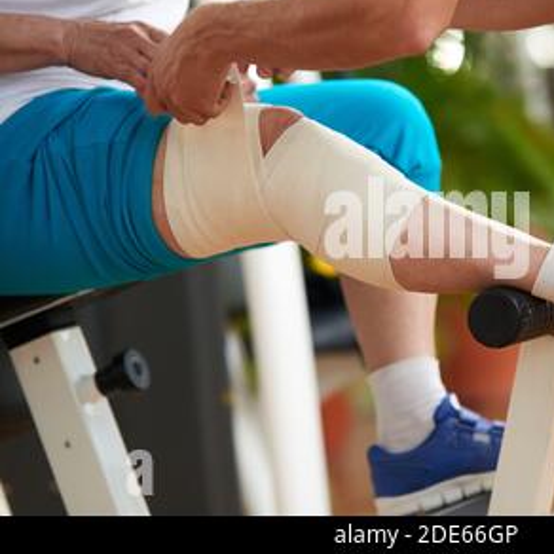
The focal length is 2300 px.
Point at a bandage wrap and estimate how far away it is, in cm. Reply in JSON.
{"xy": [283, 192], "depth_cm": 249.8}
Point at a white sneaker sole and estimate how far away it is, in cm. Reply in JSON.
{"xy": [456, 490], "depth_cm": 284.0}
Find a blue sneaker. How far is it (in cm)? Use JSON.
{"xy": [446, 463], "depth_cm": 284.3}
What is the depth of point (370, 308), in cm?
287.2
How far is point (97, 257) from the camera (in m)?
2.629
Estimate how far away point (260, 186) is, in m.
2.512
